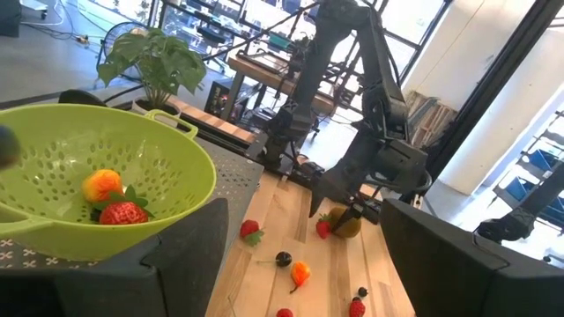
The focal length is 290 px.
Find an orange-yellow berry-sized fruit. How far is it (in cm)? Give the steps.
Position in the image: (102, 183)
Endpoints: (82, 190), (120, 180)
Apparent size = √((120 − 82)² + (190 − 180)²) = 39 px
Real size ≈ 3.0 cm
Distance from the camera = focal length × real size ÷ apparent size = 290 × 3.0 ÷ 39 = 22.3 cm
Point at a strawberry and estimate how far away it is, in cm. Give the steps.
Position in the image: (322, 225)
Endpoints: (322, 215), (324, 239)
Apparent size = √((324 − 322)² + (239 − 215)²) = 24 px
Real size ≈ 5.0 cm
Distance from the camera = focal length × real size ÷ apparent size = 290 × 5.0 ÷ 24 = 60.4 cm
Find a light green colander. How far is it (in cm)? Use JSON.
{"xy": [79, 139], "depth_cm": 24.0}
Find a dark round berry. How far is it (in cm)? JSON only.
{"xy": [283, 256], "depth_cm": 46.1}
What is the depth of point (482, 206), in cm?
376.1
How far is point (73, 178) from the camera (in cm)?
23.5
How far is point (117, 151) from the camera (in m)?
0.263
